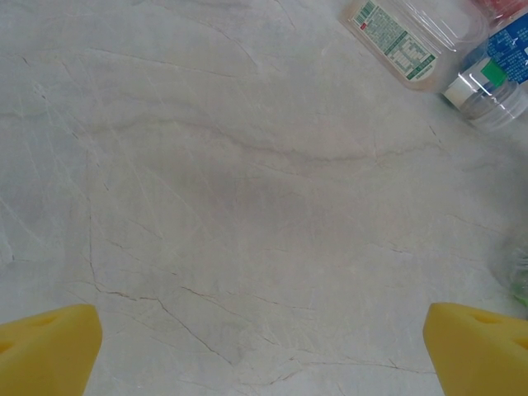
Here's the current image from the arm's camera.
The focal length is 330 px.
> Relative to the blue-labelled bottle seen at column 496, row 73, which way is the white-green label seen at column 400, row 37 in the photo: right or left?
left
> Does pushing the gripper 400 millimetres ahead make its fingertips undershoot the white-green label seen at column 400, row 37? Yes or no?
No.
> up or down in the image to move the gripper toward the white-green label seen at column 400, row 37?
up
